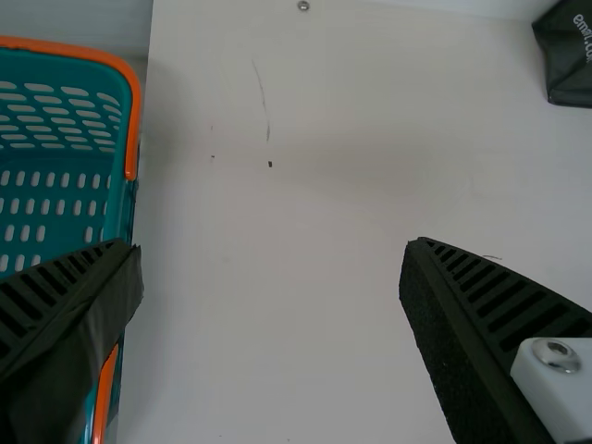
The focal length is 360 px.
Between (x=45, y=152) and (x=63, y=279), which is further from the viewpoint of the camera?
(x=45, y=152)

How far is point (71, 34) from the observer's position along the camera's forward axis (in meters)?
0.474

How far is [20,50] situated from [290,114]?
24.8 cm

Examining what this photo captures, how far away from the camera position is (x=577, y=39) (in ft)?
1.399

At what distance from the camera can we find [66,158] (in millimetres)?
470

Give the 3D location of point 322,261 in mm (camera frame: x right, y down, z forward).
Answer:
(25, 44, 351)

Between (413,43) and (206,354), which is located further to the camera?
(413,43)

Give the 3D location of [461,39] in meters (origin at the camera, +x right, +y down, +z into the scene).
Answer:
(0.208, -0.223, 0.451)

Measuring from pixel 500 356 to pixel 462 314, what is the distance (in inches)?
0.50

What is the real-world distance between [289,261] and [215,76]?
21.2 cm

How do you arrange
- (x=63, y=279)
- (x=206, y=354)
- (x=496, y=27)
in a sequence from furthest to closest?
1. (x=496, y=27)
2. (x=206, y=354)
3. (x=63, y=279)

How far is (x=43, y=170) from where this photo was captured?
463 millimetres

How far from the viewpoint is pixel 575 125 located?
17.56 inches

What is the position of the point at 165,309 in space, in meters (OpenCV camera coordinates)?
(-0.116, 0.082, 0.317)

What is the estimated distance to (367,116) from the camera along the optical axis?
0.401 m

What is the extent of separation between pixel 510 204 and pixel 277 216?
264 mm

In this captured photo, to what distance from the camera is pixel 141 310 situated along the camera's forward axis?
0.314 m

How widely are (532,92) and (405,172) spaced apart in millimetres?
216

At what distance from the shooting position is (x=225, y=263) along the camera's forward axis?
13.23 inches

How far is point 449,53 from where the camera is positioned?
44.2cm

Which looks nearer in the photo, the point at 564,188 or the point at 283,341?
the point at 283,341

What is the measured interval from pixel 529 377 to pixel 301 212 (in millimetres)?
302

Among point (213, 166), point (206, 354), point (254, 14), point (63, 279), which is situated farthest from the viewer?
point (254, 14)
